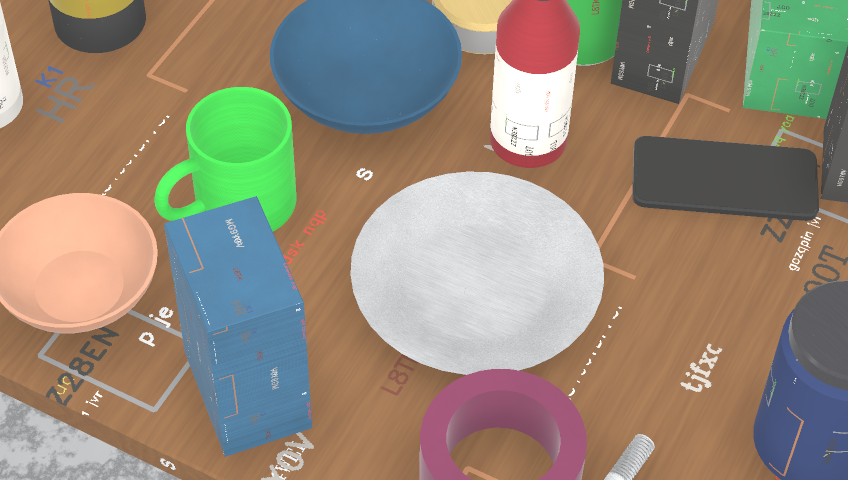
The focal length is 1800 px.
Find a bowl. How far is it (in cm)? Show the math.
Location: (365, 62)
Endpoints: (271, 67), (460, 67)
Apparent size = 460 − 271 = 189 px
Physical size ≈ 14.8 cm
Depth = focal length × physical size / apparent size = 1800 × 14.8 / 189 = 141.0 cm
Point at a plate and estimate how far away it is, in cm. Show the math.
Location: (477, 273)
Endpoints: (352, 283), (601, 260)
Apparent size = √((601 − 352)² + (283 − 260)²) = 250 px
Physical size ≈ 18.4 cm
Depth = focal length × physical size / apparent size = 1800 × 18.4 / 250 = 132.5 cm
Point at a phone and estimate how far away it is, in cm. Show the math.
Location: (725, 178)
Endpoints: (633, 170), (817, 185)
Apparent size = √((817 − 633)² + (185 − 170)²) = 185 px
Physical size ≈ 14.2 cm
Depth = focal length × physical size / apparent size = 1800 × 14.2 / 185 = 138.2 cm
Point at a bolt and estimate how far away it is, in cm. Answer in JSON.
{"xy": [632, 459], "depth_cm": 122.0}
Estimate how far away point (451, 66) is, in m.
1.420
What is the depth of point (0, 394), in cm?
225.3
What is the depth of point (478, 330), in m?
1.301
